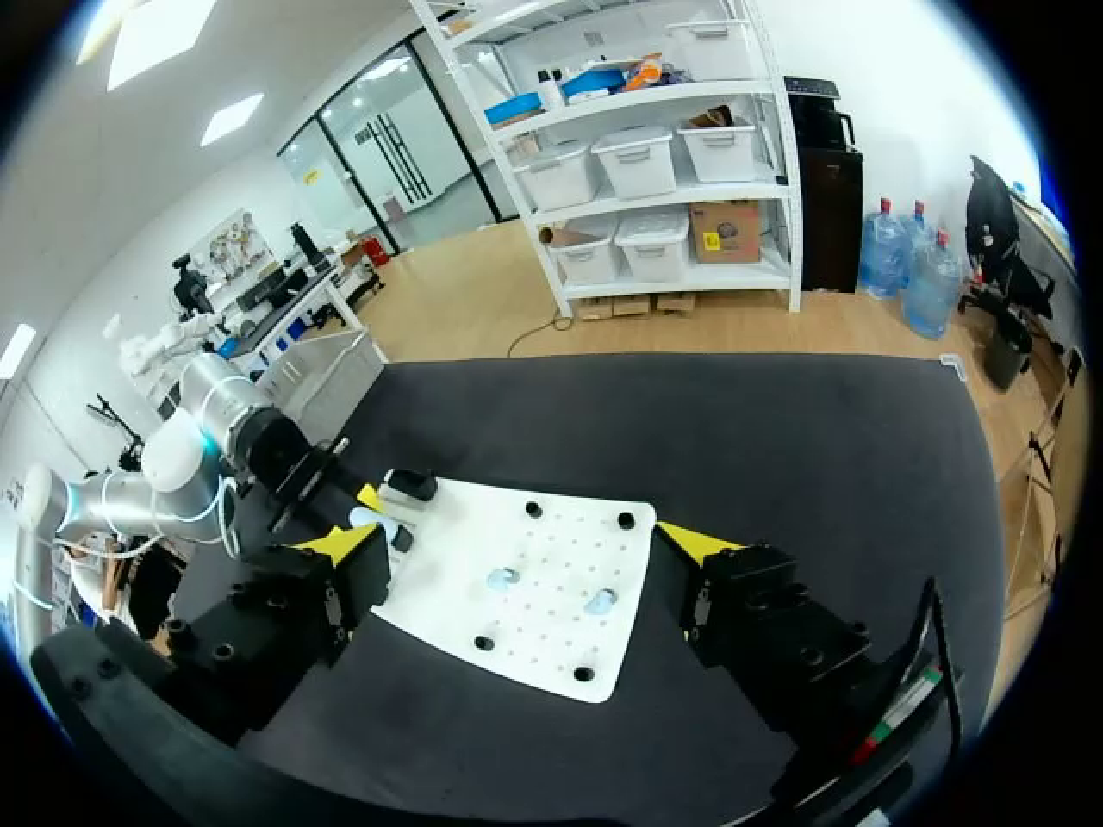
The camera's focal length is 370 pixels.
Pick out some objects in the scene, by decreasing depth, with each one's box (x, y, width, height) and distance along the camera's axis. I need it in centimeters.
cardboard box: [574, 298, 40, 22], 178.1 cm
cardboard box: [612, 295, 39, 22], 164.7 cm
cardboard box: [657, 293, 39, 21], 156.8 cm
white plastic bin: [550, 215, 74, 69], 156.5 cm
white plastic bin: [615, 207, 74, 76], 132.9 cm
cardboard box: [689, 202, 71, 62], 128.9 cm
white metal shelf: [564, 243, 227, 57], 127.1 cm
white plastic bin: [514, 140, 86, 70], 123.0 cm
white metal shelf: [531, 162, 258, 62], 110.2 cm
white plastic bin: [591, 126, 85, 72], 105.3 cm
white plastic bin: [679, 117, 78, 66], 97.3 cm
white perforated board: [372, 479, 283, 224], 25.2 cm

